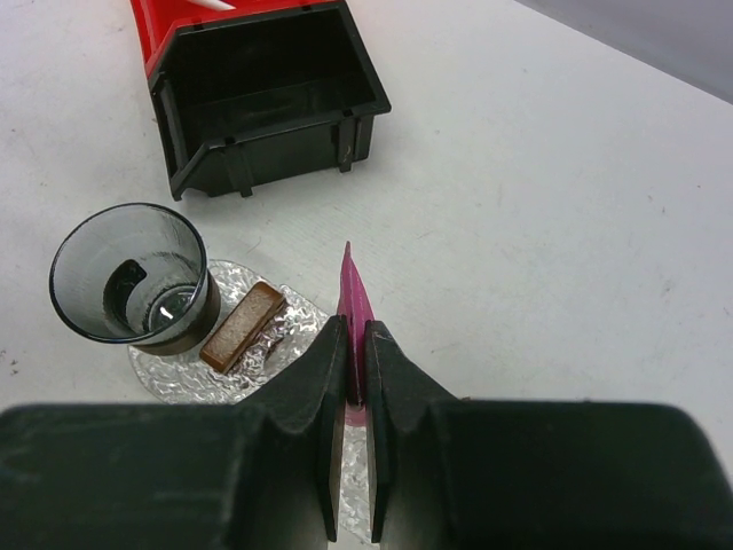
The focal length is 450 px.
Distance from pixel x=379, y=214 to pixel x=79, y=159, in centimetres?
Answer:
26.9 centimetres.
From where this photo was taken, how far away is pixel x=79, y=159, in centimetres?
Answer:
39.4 centimetres.
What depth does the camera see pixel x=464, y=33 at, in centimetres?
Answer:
48.4 centimetres.
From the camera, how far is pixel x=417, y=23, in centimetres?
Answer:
48.4 centimetres.
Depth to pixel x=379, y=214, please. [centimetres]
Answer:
39.7 centimetres.
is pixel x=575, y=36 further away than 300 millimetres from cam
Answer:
Yes.
